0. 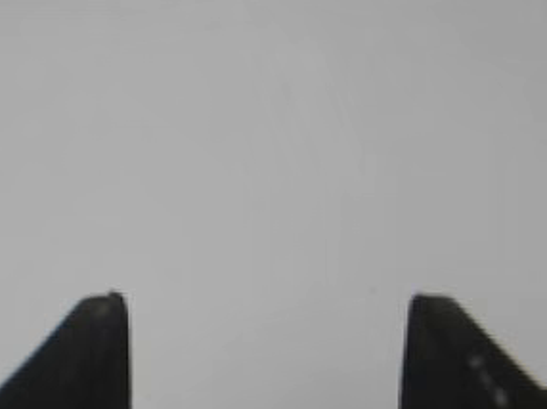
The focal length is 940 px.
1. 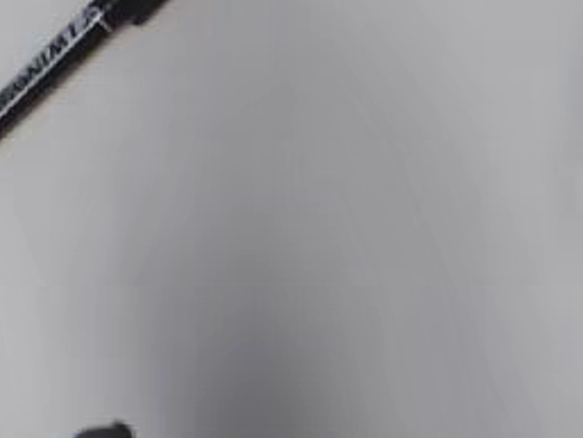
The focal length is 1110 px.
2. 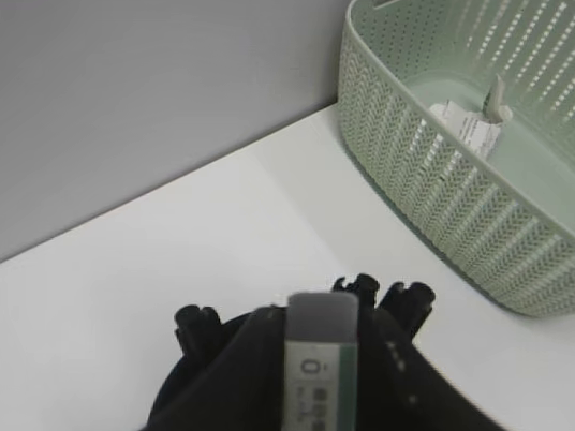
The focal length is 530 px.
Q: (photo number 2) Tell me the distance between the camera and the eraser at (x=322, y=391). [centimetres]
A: 10.5 cm
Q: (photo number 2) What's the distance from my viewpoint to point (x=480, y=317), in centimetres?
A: 29.1 cm
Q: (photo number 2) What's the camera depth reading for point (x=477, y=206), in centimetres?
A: 25.2 cm
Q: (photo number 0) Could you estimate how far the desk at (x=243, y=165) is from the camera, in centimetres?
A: 38.4 cm
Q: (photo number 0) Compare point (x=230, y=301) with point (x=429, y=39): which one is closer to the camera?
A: point (x=230, y=301)
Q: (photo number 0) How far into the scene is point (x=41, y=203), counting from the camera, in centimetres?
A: 37.4 cm
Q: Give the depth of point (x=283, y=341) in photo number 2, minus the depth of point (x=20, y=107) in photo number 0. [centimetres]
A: -28.3 cm
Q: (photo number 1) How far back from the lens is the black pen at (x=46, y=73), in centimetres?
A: 32.4 cm
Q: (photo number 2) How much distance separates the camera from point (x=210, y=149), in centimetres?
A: 32.8 cm
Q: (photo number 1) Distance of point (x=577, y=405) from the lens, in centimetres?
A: 35.5 cm
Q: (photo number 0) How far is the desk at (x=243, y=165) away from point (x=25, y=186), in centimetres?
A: 8.8 cm
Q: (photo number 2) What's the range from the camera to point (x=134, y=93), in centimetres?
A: 25.7 cm
